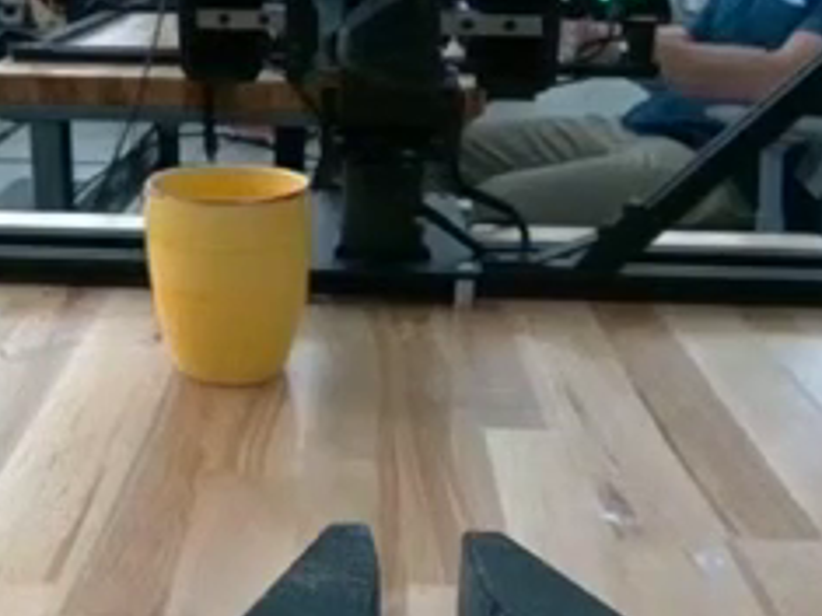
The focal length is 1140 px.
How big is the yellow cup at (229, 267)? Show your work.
Physical size ≈ 12.2 cm
Edges: (229, 169), (229, 383)
Apparent size = 383 - 169 = 214 px
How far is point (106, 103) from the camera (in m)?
1.586
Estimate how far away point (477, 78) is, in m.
0.575
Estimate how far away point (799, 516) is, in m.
0.507
